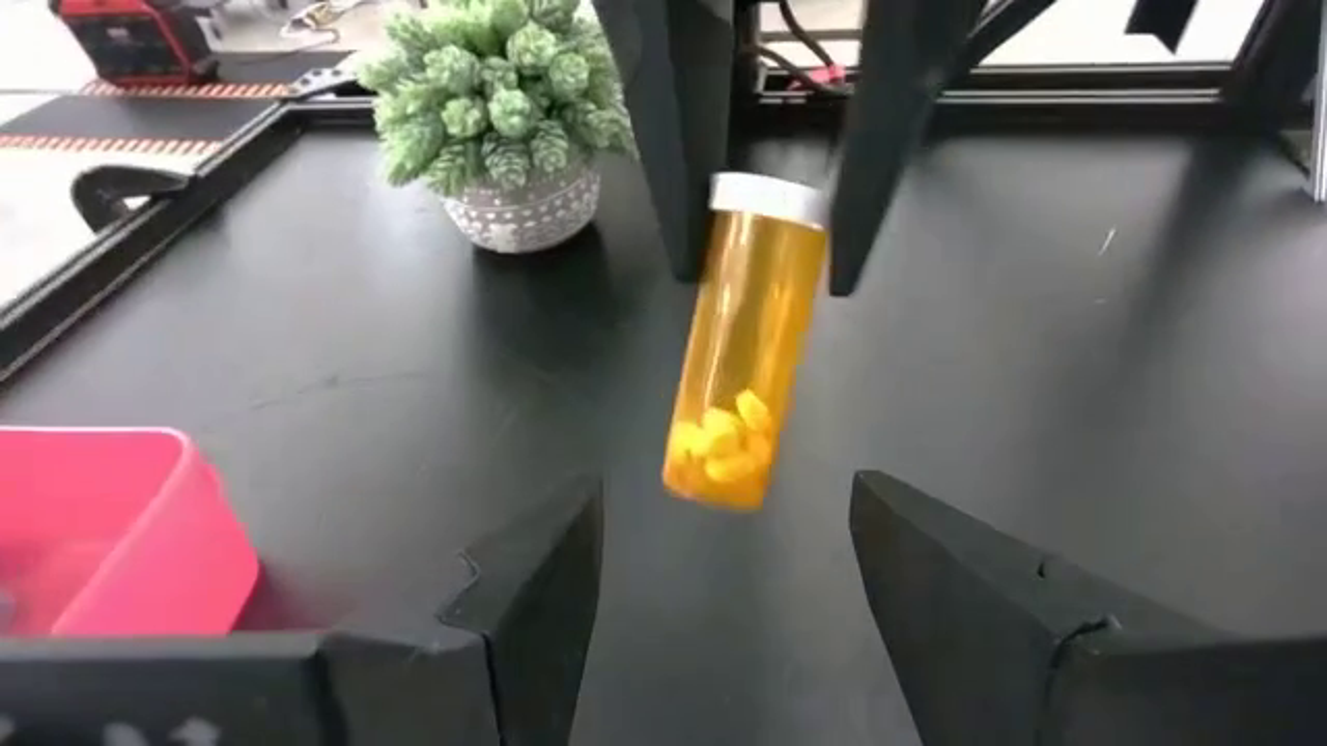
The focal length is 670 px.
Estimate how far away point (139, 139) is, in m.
2.610
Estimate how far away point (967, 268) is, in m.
0.385
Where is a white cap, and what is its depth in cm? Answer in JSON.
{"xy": [743, 193], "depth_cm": 10.2}
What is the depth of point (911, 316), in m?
0.360
